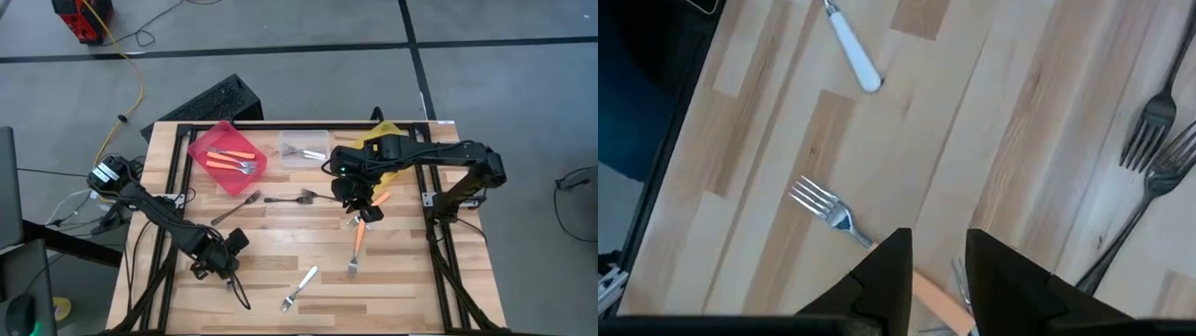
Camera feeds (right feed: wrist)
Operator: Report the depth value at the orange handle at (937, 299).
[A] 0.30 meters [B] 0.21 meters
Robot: A
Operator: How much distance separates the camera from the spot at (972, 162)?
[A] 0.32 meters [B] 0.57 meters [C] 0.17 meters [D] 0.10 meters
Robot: A
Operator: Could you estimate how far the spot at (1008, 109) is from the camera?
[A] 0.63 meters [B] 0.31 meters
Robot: B
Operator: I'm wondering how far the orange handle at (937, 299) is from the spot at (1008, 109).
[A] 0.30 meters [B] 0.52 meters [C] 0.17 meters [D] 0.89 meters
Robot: C
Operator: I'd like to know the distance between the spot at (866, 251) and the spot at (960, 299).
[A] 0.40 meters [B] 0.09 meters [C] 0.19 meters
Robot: B
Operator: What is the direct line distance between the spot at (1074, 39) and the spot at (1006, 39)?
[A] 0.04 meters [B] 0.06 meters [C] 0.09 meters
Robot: B
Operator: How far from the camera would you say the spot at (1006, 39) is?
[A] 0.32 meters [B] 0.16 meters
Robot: A
